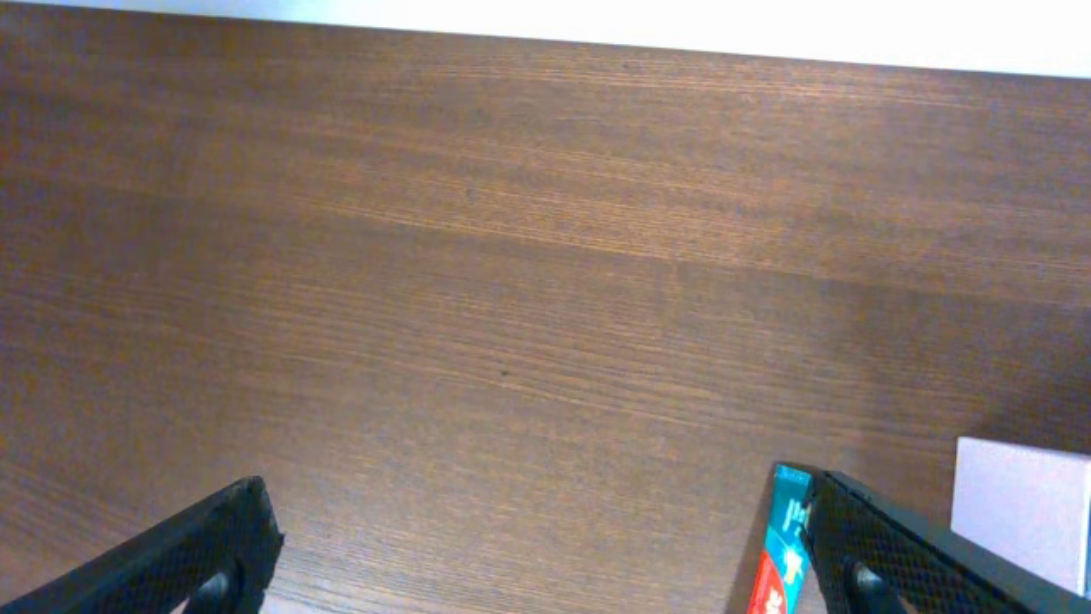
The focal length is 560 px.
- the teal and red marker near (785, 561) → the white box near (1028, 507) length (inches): 4.8
